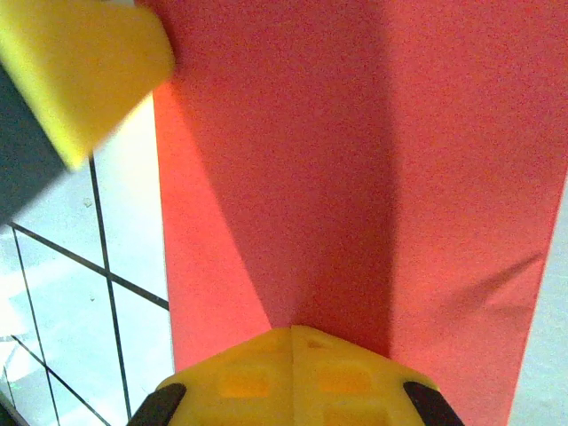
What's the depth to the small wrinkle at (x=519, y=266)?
59 millimeters.

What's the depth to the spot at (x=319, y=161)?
75 millimeters.

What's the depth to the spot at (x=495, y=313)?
63 millimeters.

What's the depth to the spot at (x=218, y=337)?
112 millimeters.

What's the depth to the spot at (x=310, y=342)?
80 millimeters.

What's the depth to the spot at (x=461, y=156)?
60 millimeters.

